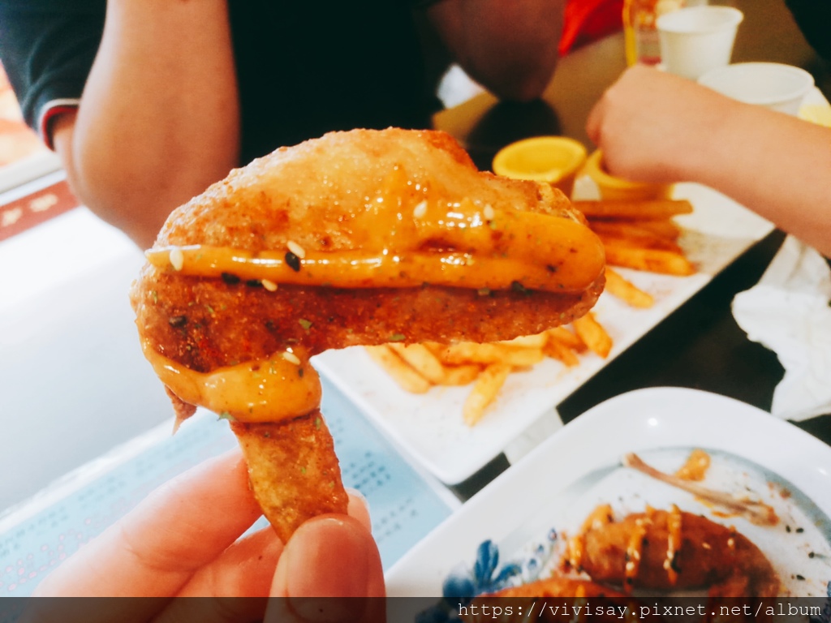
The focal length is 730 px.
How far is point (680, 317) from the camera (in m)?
0.42
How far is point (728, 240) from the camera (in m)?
0.45
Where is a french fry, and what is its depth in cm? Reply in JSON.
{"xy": [633, 208], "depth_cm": 45.5}
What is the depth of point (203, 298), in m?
0.23
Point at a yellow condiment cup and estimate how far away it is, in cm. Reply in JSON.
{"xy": [542, 161], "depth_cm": 49.1}
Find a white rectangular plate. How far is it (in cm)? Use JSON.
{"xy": [546, 380], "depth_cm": 39.6}
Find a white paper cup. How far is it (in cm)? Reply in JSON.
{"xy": [762, 84], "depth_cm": 49.6}
